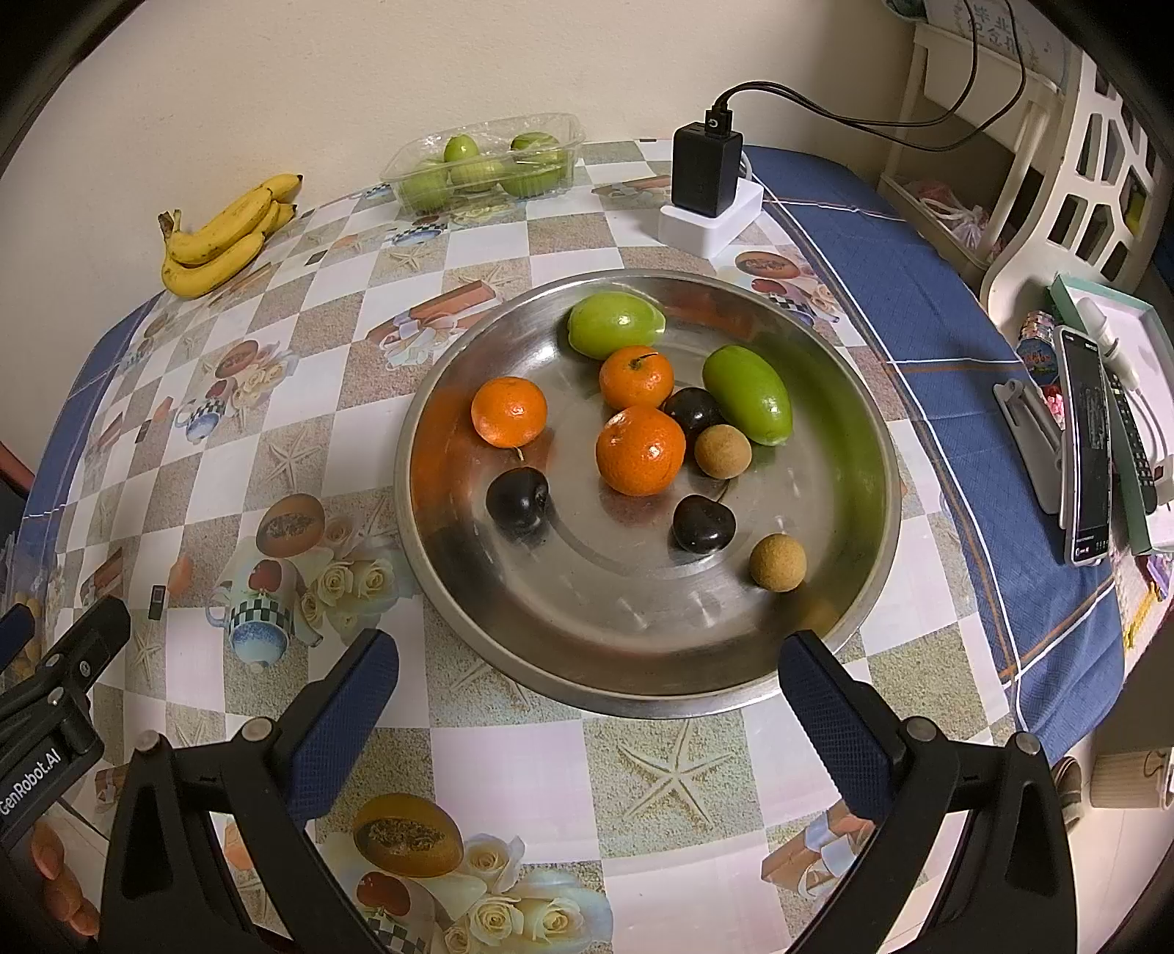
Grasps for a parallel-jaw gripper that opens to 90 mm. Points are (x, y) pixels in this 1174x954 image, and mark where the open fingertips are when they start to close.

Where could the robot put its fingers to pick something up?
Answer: [[473, 493], [572, 509]]

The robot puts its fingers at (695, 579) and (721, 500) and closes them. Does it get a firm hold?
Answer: Yes

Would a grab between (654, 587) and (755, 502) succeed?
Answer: Yes

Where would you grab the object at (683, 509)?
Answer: [[688, 580], [711, 492]]

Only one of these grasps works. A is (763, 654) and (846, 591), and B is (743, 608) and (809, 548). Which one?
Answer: B

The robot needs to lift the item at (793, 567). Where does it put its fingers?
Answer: [[758, 528], [778, 611]]

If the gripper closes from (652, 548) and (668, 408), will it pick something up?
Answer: No

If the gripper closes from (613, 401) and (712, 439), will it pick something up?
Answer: No

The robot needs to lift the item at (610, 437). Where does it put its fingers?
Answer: [[594, 429], [688, 508]]

